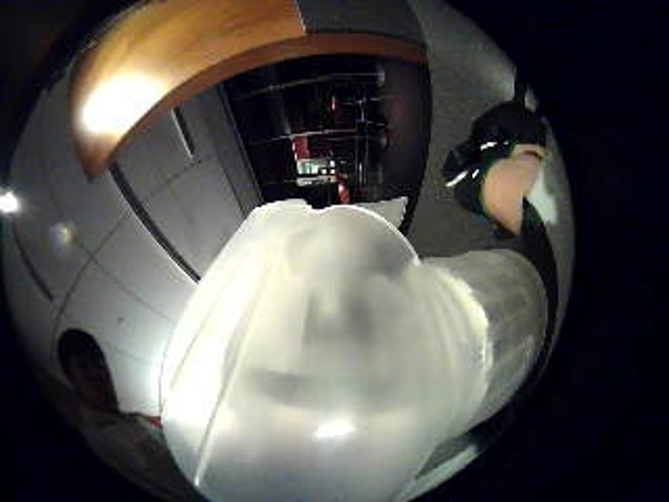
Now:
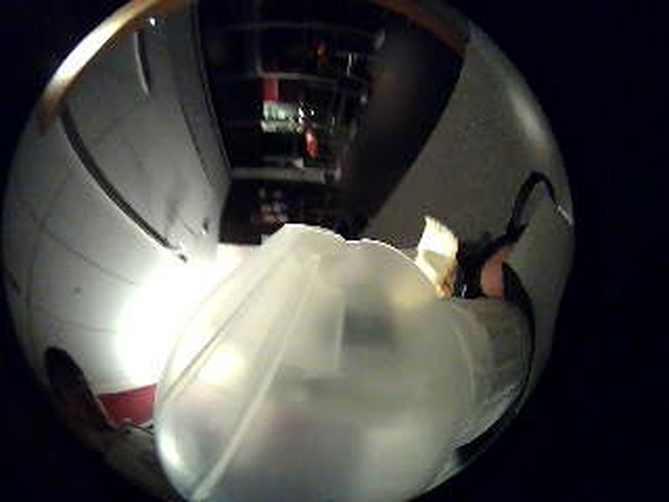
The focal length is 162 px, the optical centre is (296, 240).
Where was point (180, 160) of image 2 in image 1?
[225, 215]
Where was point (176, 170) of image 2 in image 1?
[222, 224]
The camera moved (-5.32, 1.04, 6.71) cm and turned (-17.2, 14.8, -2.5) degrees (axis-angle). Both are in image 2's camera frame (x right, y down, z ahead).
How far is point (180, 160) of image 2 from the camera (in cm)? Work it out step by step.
Match in image 1: (225, 215)
Lens distortion: too large to triangulate
Depth ≈ 203.1 cm
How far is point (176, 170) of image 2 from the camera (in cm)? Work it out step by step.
Match in image 1: (222, 224)
Lens distortion: too large to triangulate
Depth ≈ 199.1 cm
